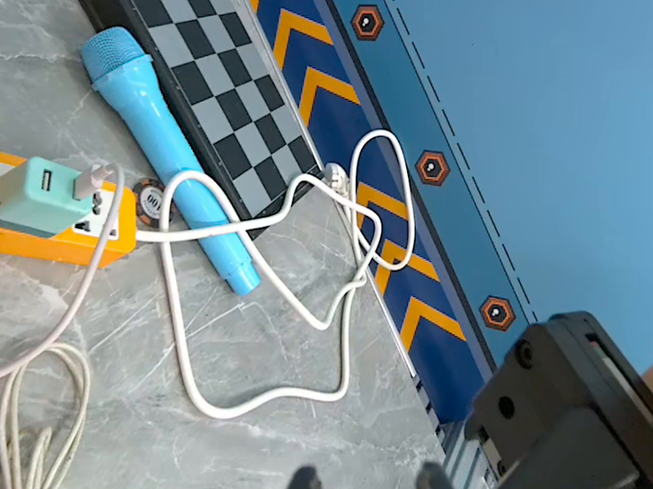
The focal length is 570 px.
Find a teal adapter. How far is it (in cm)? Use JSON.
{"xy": [34, 205], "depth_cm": 31.9}
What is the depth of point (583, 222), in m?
0.692
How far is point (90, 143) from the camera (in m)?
0.449
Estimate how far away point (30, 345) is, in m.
0.360
